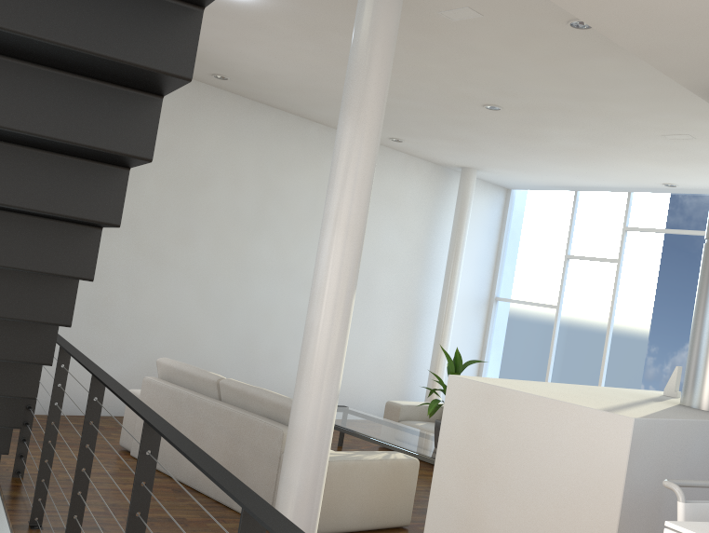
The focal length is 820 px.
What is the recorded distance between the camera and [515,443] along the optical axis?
9.46 ft

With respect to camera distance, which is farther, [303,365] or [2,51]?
[303,365]

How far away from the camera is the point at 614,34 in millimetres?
3103

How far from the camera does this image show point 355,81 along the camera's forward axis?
2668 mm

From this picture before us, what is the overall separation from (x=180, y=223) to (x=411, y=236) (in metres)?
2.44

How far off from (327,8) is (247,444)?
2.08m

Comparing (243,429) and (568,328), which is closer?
(243,429)

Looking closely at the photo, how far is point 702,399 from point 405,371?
4.30 meters

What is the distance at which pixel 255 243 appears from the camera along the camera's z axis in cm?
632

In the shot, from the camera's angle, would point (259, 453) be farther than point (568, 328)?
No

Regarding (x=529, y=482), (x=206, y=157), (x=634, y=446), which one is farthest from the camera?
(x=206, y=157)

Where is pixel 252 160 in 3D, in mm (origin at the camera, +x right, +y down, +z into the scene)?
(-773, -800, 6242)

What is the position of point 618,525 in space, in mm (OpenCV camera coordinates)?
(822, 804, 2581)

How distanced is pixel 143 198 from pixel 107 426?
5.06 ft

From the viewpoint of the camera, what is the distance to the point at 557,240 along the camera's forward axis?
8.02 m

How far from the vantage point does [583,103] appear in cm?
487

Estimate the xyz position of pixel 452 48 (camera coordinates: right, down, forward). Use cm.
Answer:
(50, -111, 423)

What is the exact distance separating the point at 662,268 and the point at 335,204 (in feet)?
17.6

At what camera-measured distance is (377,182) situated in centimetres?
717

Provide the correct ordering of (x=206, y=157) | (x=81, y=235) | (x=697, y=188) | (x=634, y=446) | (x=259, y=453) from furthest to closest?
(x=697, y=188)
(x=206, y=157)
(x=259, y=453)
(x=634, y=446)
(x=81, y=235)

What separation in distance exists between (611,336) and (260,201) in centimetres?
345

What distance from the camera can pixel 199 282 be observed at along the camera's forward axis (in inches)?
236

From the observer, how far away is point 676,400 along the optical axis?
3831 millimetres
